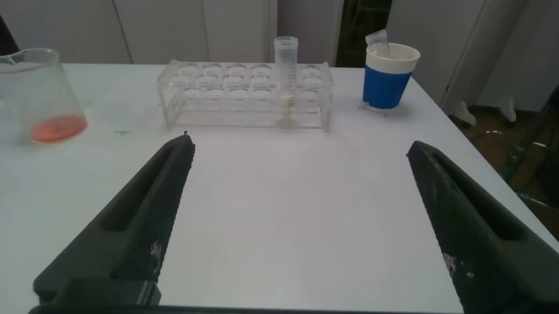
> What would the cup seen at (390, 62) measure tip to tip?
10.2 cm.
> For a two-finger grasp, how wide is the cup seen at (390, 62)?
6.3 cm.
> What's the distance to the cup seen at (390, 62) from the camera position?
40.0 cm.
